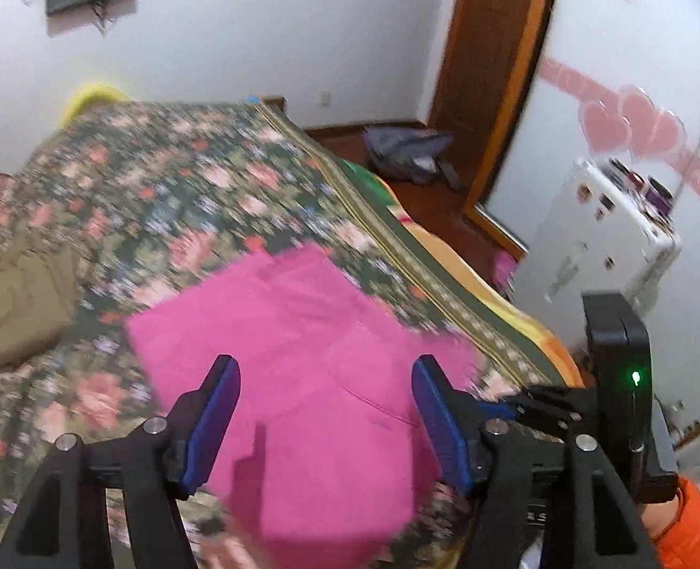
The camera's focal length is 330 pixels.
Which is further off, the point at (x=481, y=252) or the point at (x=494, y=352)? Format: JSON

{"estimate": "point at (x=481, y=252)"}

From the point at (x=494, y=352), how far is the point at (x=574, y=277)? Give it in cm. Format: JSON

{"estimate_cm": 66.5}

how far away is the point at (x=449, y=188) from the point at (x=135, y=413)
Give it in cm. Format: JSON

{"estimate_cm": 172.7}

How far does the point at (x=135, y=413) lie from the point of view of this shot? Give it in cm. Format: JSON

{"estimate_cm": 18.3}

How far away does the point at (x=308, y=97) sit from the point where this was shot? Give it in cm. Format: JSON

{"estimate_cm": 167.3}

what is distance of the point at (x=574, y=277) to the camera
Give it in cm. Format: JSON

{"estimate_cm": 77.7}

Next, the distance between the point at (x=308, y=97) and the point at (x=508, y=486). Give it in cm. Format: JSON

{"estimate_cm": 199.0}

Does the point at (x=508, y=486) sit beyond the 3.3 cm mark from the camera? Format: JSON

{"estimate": true}

